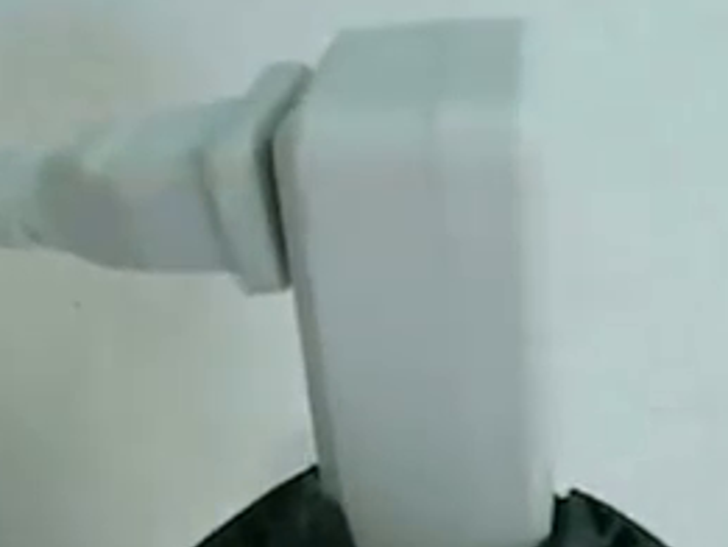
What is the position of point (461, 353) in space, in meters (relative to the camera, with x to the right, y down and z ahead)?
(0.009, 0.007, 0.113)

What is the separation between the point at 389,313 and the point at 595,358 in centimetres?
10.3

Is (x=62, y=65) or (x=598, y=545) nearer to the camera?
(x=598, y=545)

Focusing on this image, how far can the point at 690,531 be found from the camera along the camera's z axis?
20.0cm

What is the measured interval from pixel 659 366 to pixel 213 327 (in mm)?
74

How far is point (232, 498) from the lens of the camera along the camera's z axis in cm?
19.4

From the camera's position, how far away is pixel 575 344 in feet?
0.68

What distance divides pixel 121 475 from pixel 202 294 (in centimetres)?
3.1

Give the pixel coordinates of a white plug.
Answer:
(110, 202)

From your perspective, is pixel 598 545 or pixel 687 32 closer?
pixel 598 545

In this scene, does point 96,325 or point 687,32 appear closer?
point 96,325

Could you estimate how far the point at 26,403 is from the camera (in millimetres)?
195

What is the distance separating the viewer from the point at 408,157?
10.6 centimetres

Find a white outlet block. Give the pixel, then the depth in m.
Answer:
[416,300], 0.111 m

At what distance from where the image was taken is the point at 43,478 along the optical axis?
0.630 ft

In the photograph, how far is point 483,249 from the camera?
0.11 m

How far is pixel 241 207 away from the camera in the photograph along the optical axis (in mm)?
115

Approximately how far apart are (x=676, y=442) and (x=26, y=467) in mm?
103

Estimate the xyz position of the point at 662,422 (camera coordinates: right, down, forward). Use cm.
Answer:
(5.0, 2.5, 20.6)
